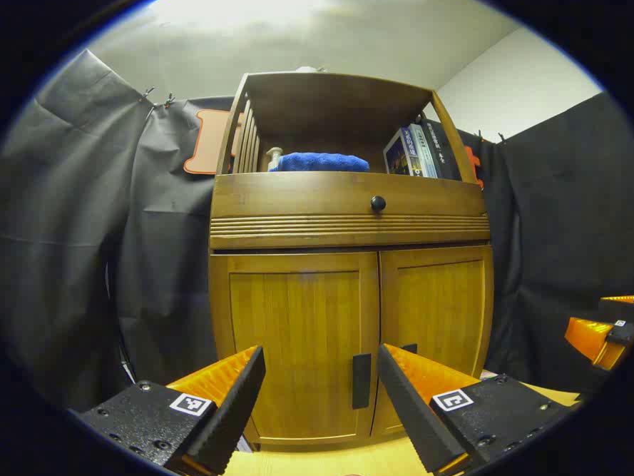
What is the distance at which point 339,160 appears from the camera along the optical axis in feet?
1.32

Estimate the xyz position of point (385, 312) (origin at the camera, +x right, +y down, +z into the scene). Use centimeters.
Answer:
(11.1, 13.6, 34.1)

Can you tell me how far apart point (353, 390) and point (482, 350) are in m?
0.30

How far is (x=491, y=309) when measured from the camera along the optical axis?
35.4 cm

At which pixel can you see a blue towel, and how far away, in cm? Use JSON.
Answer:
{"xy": [322, 162], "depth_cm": 39.5}

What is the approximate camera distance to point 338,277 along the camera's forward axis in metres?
0.34

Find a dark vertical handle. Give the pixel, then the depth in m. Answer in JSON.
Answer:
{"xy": [361, 380], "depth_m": 0.304}

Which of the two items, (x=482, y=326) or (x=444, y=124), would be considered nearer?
(x=482, y=326)

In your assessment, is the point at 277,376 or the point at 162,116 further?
the point at 162,116

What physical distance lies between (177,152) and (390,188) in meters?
0.72

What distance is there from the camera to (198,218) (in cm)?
64.0

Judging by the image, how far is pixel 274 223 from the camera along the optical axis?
342 mm

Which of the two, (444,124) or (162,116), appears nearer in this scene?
(444,124)

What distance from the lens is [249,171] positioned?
618 millimetres

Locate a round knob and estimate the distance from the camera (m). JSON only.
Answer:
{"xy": [377, 203], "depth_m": 0.347}

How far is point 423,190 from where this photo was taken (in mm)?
383

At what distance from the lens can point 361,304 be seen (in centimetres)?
34.0

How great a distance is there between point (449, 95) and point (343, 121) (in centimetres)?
168.4

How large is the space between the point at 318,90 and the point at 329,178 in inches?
16.26

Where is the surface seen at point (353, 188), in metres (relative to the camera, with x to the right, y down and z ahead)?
(0.061, -0.094, 0.370)
